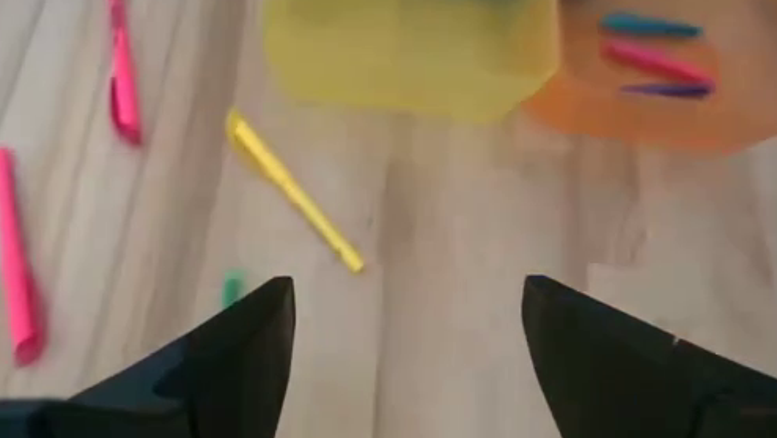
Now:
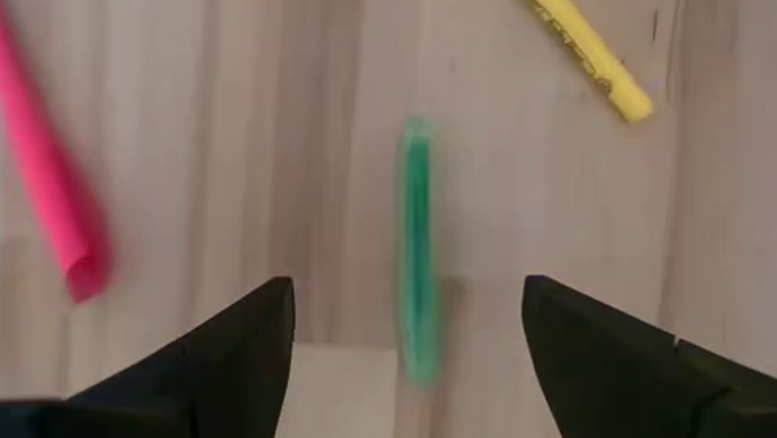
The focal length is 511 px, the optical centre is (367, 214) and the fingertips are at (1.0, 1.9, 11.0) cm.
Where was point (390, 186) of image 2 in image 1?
[216, 304]
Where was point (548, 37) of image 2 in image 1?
[310, 228]
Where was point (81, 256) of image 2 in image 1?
[27, 336]
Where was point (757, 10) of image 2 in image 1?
[424, 218]
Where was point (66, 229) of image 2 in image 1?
[23, 320]
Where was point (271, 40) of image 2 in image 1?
[160, 226]
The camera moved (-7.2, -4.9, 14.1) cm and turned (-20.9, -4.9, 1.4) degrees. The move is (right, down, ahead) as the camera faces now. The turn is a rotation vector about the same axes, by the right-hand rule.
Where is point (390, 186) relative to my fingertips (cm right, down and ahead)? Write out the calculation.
Same point in image 1: (216, 304)
Lens distortion: small
Corrected for the turn = (216, 304) rotated by (20.9, 4.9, -1.4) degrees = (263, 119)
Disparity in x = 263 - 390 = -127 px
Pixels from centre = 263 - 367 = -104 px
Depth = (focal length × move right - pixels from centre × move ahead) / disparity = (511 × (-7.2) - (-104) × 14.1) / (-127) = (-3679.2 - (-1466.4)) / (-127) = -2212.8 / (-127) = 17.4 cm
Right of the camera = (x - centre x) × depth / focal length = (390 - 367) × 17.4 / 511 = 0.8 cm
Down from the camera = (y - centre y) × depth / focal length = (186 - 214) × 17.4 / 511 = -1.0 cm
Offset = (right, down, depth) - fingertips = (0.8, -1.0, 17.4) - (1.0, 1.9, 11.0) = (-0.2, -2.9, 6.4) cm
Between the fingers? no
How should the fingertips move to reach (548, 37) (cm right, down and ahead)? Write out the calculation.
Same point in image 1: (310, 228)
Lens distortion: small
Corrected for the turn = (310, 228) rotated by (20.9, 4.9, -1.4) degrees = (350, 36)
Disparity in x = 350 - 548 = -198 px
Pixels from centre = 350 - 367 = -17 px
Depth = (focal length × move right - pixels from centre × move ahead) / disparity = (511 × (-7.2) - (-17) × 14.1) / (-198) = (-3679.2 - (-239.7)) / (-198) = -3439.5 / (-198) = 17.4 cm
Right of the camera = (x - centre x) × depth / focal length = (548 - 367) × 17.4 / 511 = 6.2 cm
Down from the camera = (y - centre y) × depth / focal length = (37 - 214) × 17.4 / 511 = -6.0 cm
Offset = (right, down, depth) - fingertips = (6.2, -6.0, 17.4) - (1.0, 1.9, 11.0) = (5.2, -7.9, 6.4) cm
Between the fingers? no
